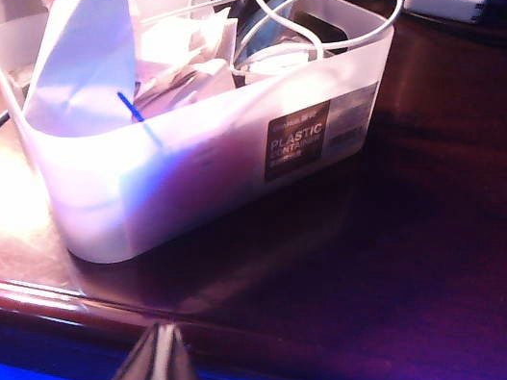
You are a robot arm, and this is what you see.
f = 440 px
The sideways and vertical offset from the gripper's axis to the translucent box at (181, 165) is 0.5 centimetres to the left and 3.1 centimetres down.
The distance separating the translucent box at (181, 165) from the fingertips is 12.7 centimetres.
